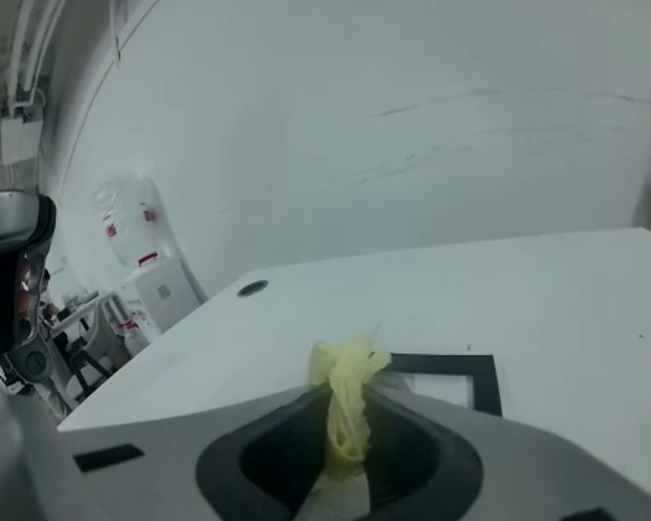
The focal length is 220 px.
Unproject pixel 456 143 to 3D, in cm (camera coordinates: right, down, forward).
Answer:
(32.7, -30.7, 47.5)

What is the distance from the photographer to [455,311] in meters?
0.198

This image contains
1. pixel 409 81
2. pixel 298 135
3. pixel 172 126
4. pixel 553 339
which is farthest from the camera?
pixel 172 126

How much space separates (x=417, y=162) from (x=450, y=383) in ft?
1.854

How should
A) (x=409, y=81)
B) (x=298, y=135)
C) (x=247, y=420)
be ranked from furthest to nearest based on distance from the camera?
(x=298, y=135) > (x=409, y=81) > (x=247, y=420)

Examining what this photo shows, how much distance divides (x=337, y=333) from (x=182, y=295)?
1.163 metres

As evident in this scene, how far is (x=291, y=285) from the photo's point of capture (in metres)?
0.397

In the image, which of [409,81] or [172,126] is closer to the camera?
[409,81]

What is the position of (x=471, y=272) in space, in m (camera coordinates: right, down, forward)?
(0.190, 0.014, 0.253)

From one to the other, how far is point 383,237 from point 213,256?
773 mm

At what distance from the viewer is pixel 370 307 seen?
0.257 m

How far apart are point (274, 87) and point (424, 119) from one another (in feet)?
1.499

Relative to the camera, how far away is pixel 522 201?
451 millimetres

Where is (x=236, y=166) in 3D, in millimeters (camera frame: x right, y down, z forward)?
(-321, -336, 753)

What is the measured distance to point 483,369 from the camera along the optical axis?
0.372ft

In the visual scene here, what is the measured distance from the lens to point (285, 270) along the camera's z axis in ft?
1.586

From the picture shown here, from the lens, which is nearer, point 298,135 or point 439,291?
point 439,291

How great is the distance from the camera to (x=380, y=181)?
0.593m

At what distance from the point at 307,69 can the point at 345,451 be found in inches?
31.22

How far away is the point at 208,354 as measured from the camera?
0.267 meters

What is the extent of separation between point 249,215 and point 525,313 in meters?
0.837

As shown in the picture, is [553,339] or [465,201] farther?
[465,201]

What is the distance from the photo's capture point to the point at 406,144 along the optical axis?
52.8cm
